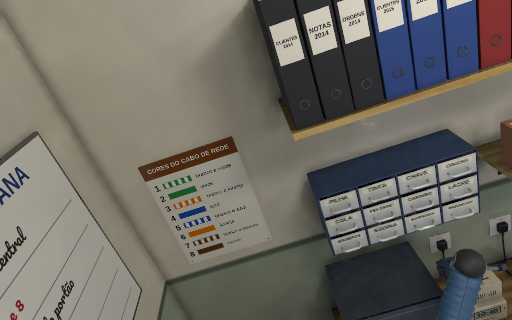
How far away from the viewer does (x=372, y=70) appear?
84.1 cm

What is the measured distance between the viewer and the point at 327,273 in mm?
1418

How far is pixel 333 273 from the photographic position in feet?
4.621

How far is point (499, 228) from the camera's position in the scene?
1417 mm

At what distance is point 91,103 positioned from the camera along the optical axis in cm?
112.2

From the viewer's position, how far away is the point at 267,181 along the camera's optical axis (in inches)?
50.70

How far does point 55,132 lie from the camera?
106.2cm

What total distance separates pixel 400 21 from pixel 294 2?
0.237m

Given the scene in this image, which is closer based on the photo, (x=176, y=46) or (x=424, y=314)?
(x=176, y=46)

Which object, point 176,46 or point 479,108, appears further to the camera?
point 479,108

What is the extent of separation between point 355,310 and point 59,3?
1.314m

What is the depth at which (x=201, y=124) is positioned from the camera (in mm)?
1176

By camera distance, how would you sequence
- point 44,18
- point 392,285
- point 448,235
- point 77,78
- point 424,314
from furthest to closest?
point 448,235 → point 392,285 → point 424,314 → point 77,78 → point 44,18

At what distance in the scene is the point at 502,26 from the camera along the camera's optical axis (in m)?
0.817

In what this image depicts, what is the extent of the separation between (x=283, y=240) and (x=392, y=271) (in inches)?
16.27

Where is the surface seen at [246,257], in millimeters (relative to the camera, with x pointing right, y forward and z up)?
(-38, 1436, -387)

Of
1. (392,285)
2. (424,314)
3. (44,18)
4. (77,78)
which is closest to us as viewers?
(44,18)

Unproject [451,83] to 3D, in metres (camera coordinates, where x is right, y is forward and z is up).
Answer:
(0.462, 0.856, 0.181)

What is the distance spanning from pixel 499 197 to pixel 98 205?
145.6cm

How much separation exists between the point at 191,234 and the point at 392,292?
2.446ft

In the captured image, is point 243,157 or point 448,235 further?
point 448,235

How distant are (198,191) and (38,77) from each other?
603mm

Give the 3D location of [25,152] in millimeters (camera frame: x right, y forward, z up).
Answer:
(-567, 891, 18)
